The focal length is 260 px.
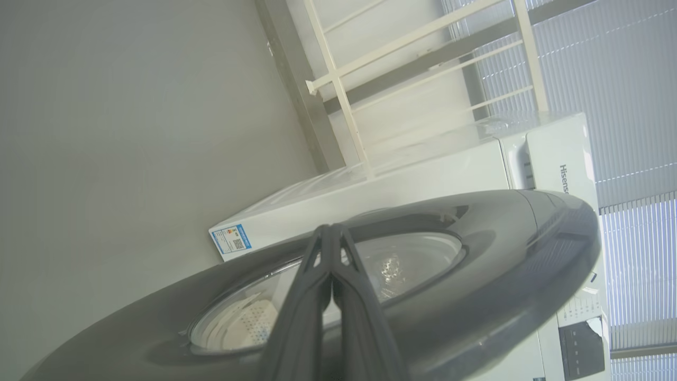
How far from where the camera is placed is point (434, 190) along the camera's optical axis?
0.42 meters

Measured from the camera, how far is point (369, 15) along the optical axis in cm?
95.1

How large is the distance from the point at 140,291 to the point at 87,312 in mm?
90

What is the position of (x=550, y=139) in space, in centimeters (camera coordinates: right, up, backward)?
(29.6, 6.2, -34.8)

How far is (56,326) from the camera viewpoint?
14.78 inches

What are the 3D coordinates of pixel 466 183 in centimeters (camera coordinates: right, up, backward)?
(20.5, 0.2, -40.8)

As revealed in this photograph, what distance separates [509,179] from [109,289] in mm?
709

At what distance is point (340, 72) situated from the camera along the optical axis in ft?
3.35

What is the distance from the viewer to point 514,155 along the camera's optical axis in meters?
0.37

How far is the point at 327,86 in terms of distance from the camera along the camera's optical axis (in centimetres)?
108.2

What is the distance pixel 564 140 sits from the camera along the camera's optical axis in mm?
341

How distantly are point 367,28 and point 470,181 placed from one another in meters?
0.82

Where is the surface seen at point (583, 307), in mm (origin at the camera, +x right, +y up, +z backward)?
(405, -203, -403)

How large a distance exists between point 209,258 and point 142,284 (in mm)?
157

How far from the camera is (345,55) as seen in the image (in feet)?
3.38

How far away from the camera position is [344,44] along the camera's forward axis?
1.02 meters
